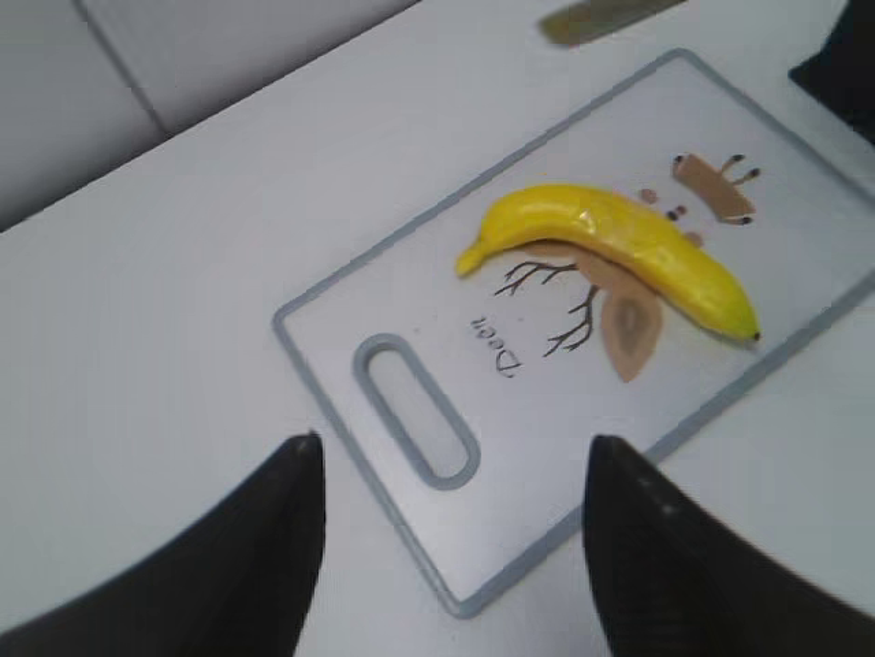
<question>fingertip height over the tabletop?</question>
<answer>28 centimeters</answer>
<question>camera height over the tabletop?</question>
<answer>40 centimeters</answer>
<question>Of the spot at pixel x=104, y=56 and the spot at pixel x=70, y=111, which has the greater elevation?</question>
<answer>the spot at pixel x=104, y=56</answer>
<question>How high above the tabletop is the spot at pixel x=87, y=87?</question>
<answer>6 centimeters</answer>
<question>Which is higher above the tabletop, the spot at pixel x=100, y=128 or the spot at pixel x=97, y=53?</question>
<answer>the spot at pixel x=97, y=53</answer>
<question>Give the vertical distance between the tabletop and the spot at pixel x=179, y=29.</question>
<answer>6 centimeters</answer>
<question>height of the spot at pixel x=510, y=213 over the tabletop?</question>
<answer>3 centimeters</answer>
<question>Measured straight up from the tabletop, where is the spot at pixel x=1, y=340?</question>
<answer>0 centimeters</answer>
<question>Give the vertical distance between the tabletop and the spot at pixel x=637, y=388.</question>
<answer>0 centimeters</answer>
